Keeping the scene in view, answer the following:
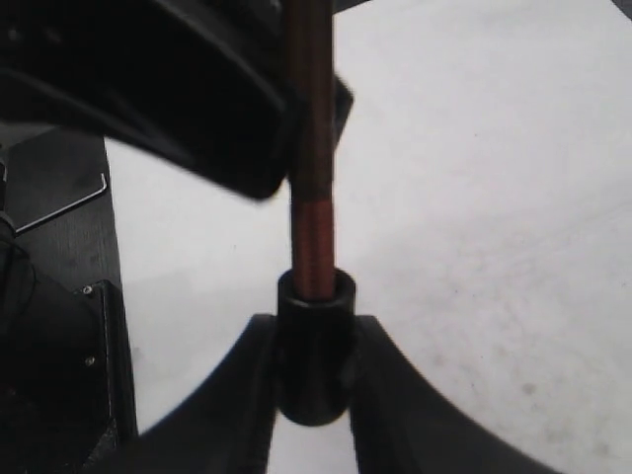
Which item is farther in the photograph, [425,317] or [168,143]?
[425,317]

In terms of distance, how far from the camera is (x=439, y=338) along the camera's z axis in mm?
381

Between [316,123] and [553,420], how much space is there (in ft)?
1.078

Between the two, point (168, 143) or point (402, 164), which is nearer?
point (168, 143)

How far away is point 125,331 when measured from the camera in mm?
449

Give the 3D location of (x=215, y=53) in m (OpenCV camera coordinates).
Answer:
(-0.019, -0.030, 0.089)

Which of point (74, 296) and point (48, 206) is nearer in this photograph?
point (74, 296)

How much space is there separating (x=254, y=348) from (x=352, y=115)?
18.48 inches

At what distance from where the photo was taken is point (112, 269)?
494 millimetres

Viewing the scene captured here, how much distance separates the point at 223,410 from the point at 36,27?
3.39 inches

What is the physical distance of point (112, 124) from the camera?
0.339ft

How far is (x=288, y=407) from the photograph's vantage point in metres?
0.115

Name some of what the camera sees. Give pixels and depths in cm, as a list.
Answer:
- sleeve [314,366]: 10.9 cm
- bolt [314,238]: 9.9 cm

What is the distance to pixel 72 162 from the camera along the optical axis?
601 mm

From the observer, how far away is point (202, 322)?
17.16 inches

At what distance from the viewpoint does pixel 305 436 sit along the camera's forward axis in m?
0.362

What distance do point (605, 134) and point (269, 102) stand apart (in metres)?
0.462

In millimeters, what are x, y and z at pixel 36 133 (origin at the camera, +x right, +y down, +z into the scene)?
(-376, -110, 652)
